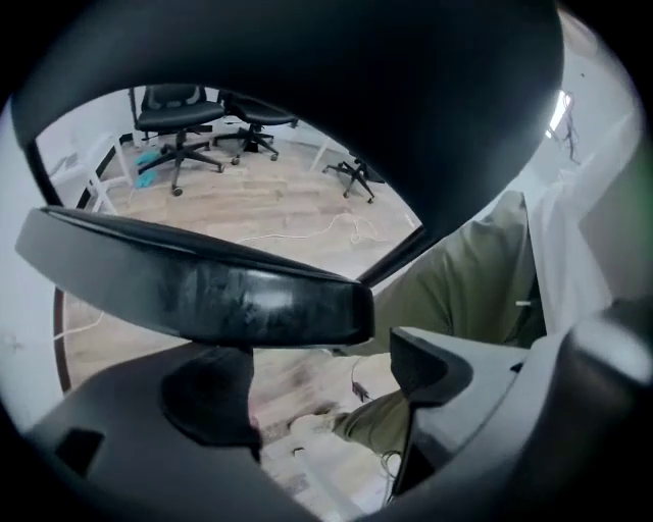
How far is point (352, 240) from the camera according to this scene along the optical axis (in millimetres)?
1319

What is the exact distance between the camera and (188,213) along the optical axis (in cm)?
75.4

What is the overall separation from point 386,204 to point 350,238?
1122 mm

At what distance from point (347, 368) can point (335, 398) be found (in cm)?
18.1

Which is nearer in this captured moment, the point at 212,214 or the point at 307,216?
the point at 212,214

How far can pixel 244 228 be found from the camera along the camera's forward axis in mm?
903

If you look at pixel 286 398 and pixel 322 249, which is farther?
pixel 322 249

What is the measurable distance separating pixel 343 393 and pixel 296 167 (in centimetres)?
192.7

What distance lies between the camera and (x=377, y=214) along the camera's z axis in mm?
1748

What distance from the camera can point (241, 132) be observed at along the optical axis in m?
1.18

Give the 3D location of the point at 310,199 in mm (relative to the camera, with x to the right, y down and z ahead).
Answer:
(-140, -540, 1322)

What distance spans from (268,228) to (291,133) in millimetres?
1719

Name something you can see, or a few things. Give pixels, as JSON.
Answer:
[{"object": "seat", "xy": [204, 292]}]

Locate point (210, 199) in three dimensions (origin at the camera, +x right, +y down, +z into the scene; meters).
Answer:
(-0.793, -0.413, 0.871)

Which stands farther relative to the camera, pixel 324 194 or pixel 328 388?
pixel 324 194

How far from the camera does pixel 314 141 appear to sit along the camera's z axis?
197.3cm

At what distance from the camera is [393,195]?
2.37 meters

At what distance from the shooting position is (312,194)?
4.495 feet
